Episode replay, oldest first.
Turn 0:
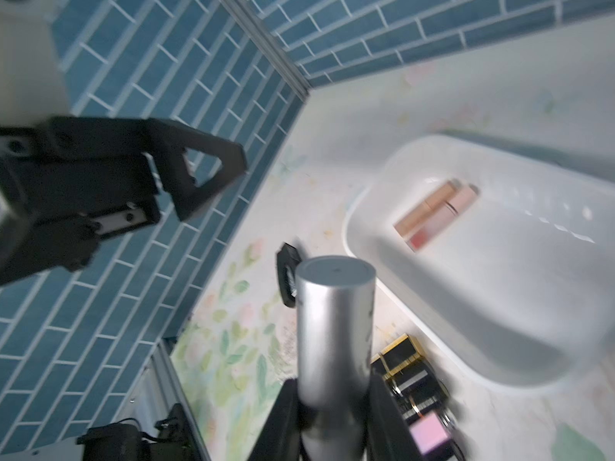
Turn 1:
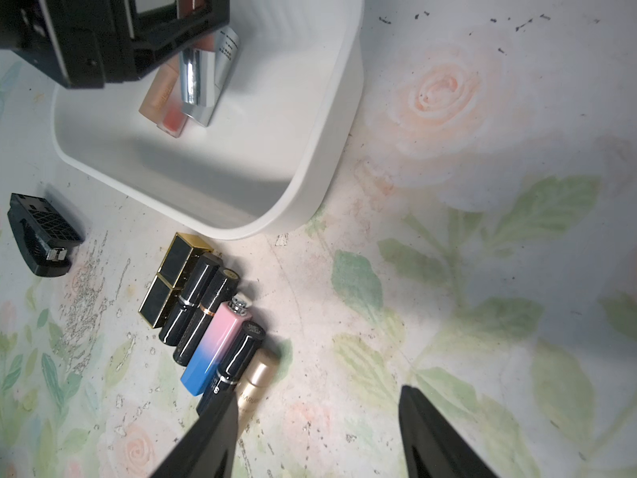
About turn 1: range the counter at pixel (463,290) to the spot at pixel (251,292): 6in.
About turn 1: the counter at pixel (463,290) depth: 6in.
